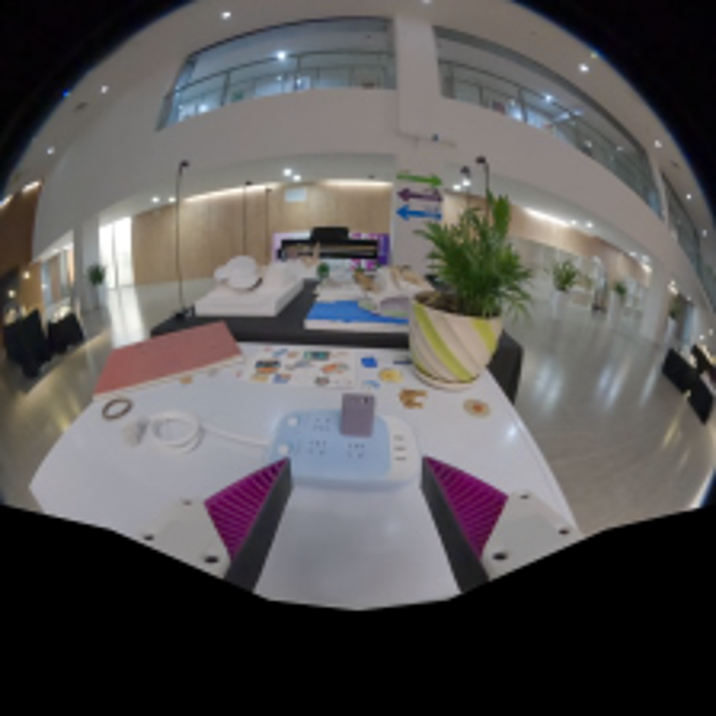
How much farther than the potted plant near column 474, row 282 is the point near column 250, row 295 from the camera? Reply in plain English. Answer: Relative to the camera, the point near column 250, row 295 is deeper than the potted plant near column 474, row 282 by 0.538 m.
distance camera the pink flat board near column 161, row 362
Reply in plain English. Answer: The distance between the camera and the pink flat board near column 161, row 362 comes out to 0.509 m.
If you stretched a string from the point at column 394, row 394 straight to the point at column 388, row 391, how long would it be? Reply in plain English. Answer: The point at column 394, row 394 and the point at column 388, row 391 are 0.015 m apart.
What's the distance between the white power strip near column 340, row 445 and the point near column 250, row 295? Reply in plain English. Answer: As the crow flies, the white power strip near column 340, row 445 to the point near column 250, row 295 is 0.807 m.
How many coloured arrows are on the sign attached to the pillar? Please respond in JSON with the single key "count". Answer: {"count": 3}
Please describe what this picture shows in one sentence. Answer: A gripper is positioned over a white table holding a power strip, a reddish flat object and a potted plant, inside a spacious lobby with an upper floor behind glass.
